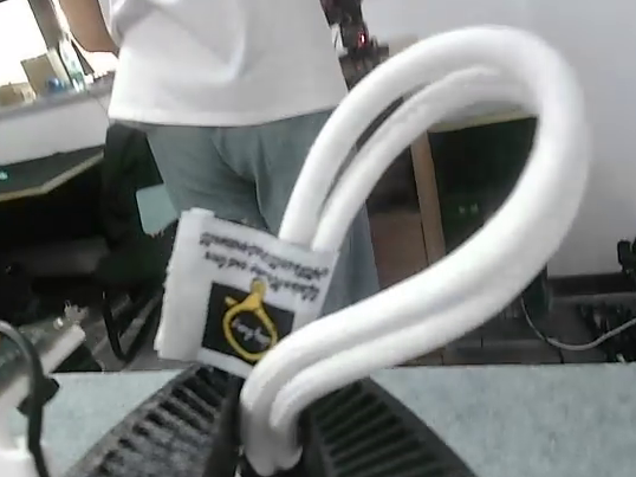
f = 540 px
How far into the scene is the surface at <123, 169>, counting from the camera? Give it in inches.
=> 69.6 inches
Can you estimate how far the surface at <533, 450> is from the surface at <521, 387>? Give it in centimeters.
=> 7.3 centimeters
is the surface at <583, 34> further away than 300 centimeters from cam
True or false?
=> False
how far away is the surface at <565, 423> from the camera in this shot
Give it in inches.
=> 18.1 inches
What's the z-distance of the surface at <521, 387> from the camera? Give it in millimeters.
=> 505 millimeters
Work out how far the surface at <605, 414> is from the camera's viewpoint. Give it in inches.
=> 18.1 inches
